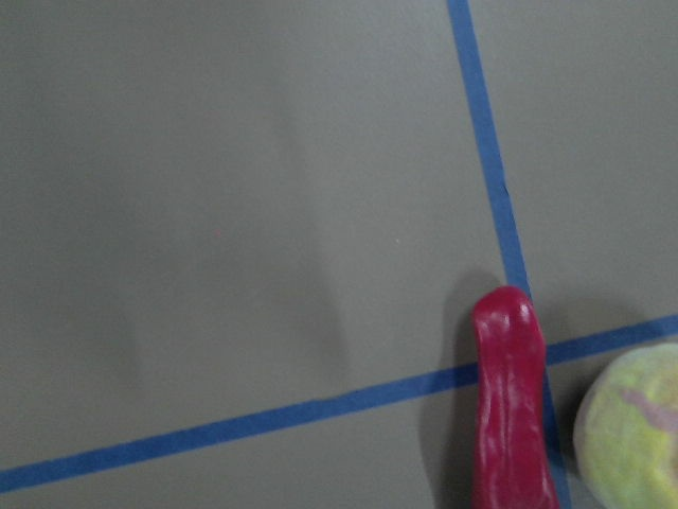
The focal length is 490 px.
Range to the spot at (x=287, y=330) (inches)? Answer: It's about 8.7 inches away.
Checking: how far is the spot at (x=613, y=338) from my camera right now (inches)? Answer: 9.2 inches, roughly.
Estimate depth: the spot at (x=612, y=198). Measure in inches. Answer: The depth is 9.2 inches.
Estimate the distance from the camera to the spot at (x=83, y=200). Measure in inches. Answer: Maybe 8.4 inches.
